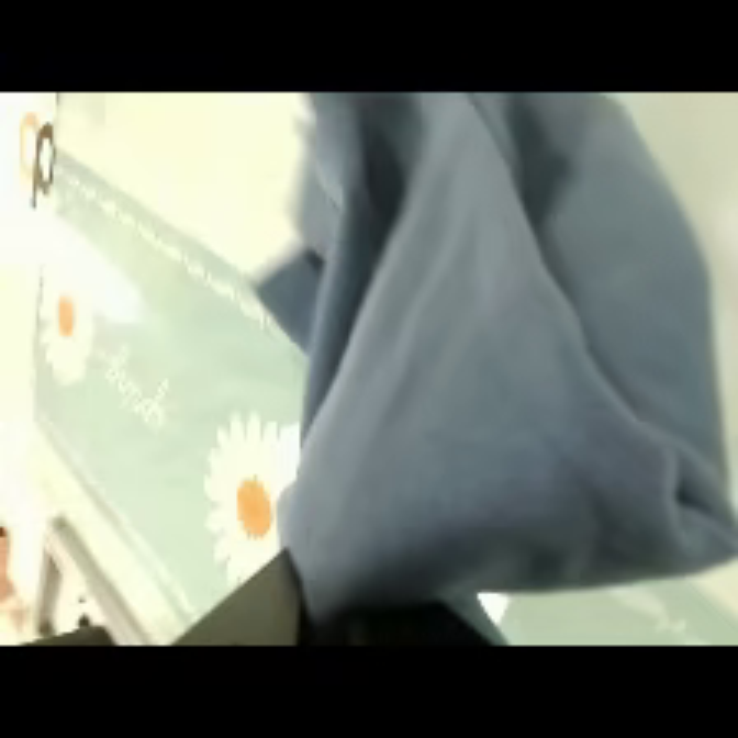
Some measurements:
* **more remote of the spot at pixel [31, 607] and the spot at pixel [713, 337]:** The spot at pixel [31, 607].
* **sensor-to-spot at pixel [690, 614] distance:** 281 mm.
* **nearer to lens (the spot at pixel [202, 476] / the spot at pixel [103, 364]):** The spot at pixel [202, 476].
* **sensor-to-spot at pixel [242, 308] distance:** 487 mm.
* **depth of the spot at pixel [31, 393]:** 818 mm.
